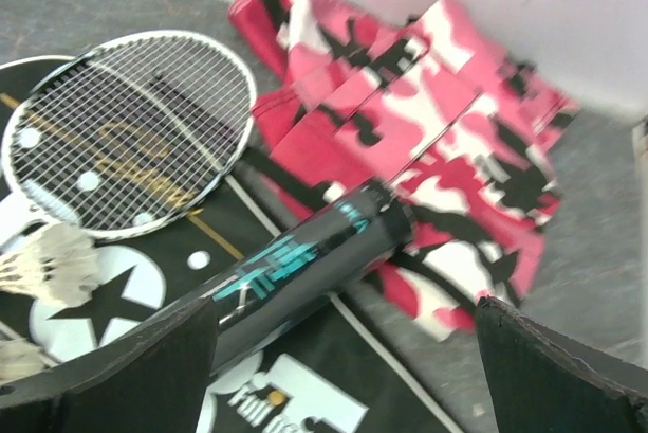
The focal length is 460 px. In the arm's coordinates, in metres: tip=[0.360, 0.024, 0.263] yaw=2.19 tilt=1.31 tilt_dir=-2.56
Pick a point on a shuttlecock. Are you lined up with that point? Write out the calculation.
Shuttlecock: pixel (45, 272)
Going straight down, the gripper lands at: (313, 397)
Offset right in the picture ≈ -0.203 m
Offset up in the picture ≈ 0.079 m
Picture right, in the arm's axes = (cos(yaw), sin(yaw)) = (cos(2.19), sin(2.19)) = (-0.580, 0.814)
Picture up, in the arm's axes = (-sin(yaw), cos(yaw)) = (-0.814, -0.580)
Move = offset right × picture right + offset up × picture up = -0.203 × (-0.580, 0.814) + 0.079 × (-0.814, -0.580) = (0.053, -0.211) m
Goal = tip + move = (0.360, 0.024) + (0.053, -0.211) = (0.413, -0.187) m
Distance to move = √(0.053² + (-0.211)²) = 0.218 m
Lined up (within 0.02 m)? 0.218 ≥ 0.02, so no
